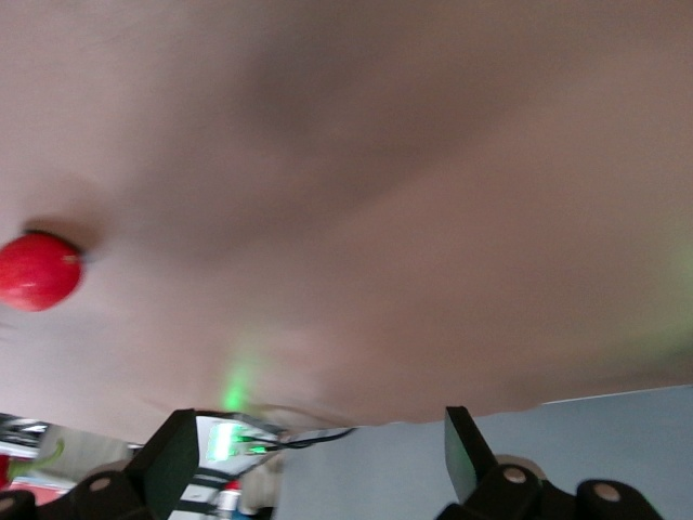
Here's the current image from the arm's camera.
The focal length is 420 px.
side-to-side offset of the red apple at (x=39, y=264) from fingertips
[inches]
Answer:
11.0 inches left
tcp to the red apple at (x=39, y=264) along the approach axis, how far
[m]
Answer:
0.237 metres
